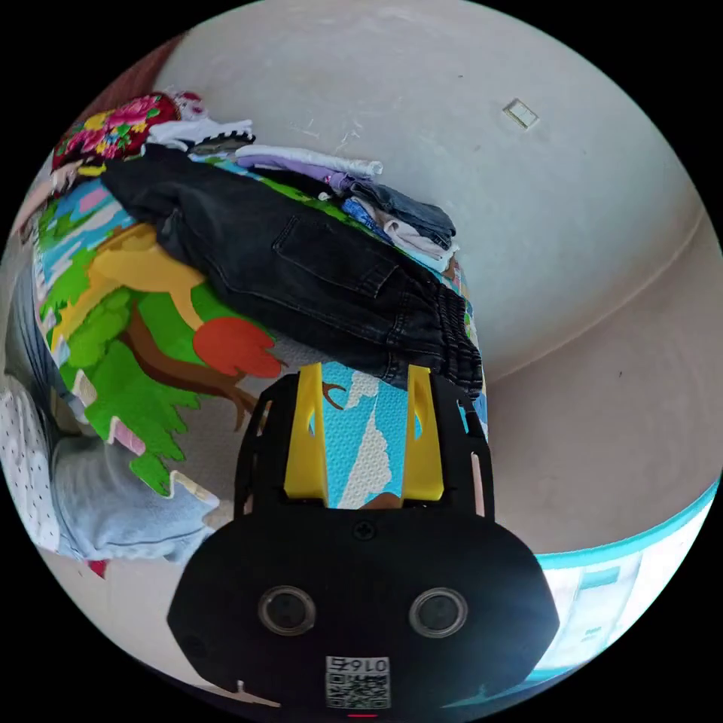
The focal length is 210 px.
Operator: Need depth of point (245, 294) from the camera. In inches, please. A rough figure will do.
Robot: 8in
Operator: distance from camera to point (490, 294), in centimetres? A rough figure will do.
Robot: 88cm
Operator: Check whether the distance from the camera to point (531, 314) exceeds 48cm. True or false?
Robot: true
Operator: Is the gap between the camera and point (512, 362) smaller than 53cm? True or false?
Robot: false
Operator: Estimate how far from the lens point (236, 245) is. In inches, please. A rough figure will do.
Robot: 8in
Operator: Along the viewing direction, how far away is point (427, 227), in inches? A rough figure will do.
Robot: 18in
